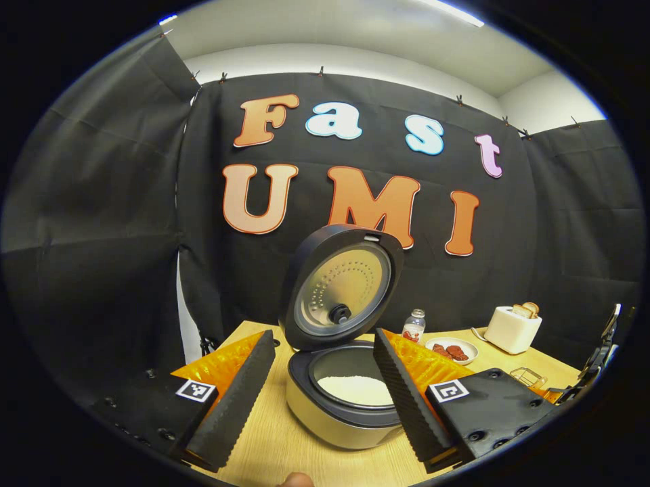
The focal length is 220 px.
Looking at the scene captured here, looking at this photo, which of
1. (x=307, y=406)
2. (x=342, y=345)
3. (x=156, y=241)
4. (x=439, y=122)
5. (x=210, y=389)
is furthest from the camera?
(x=439, y=122)

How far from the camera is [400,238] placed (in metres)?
0.75

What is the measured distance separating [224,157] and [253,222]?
350 mm

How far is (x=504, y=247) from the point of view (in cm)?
76.4

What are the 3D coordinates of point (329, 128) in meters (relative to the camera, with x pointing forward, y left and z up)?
(0.747, -0.020, 0.520)

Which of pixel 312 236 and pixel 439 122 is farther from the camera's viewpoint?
pixel 439 122

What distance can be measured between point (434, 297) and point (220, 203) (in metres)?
0.96

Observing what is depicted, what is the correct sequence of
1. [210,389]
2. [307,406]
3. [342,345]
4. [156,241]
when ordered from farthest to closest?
1. [156,241]
2. [342,345]
3. [307,406]
4. [210,389]

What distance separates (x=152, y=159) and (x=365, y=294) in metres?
0.90

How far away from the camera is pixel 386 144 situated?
0.74 m

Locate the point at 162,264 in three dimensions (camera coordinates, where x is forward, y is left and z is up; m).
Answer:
(0.677, 0.640, -0.090)

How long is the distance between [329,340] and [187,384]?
0.30 meters

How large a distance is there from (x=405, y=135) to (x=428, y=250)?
53.7cm

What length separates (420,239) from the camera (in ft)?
2.47

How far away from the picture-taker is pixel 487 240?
2.500ft

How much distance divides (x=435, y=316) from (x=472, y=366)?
1.148 ft

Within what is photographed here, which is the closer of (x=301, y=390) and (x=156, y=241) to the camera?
(x=301, y=390)

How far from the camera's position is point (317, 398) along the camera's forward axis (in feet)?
0.70

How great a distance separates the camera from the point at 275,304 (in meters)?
0.80

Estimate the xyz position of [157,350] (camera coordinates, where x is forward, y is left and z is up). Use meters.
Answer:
(0.582, 0.691, -0.501)

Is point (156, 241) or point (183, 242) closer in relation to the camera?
point (156, 241)

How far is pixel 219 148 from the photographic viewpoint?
764 millimetres

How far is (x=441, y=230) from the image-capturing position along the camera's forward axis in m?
0.75
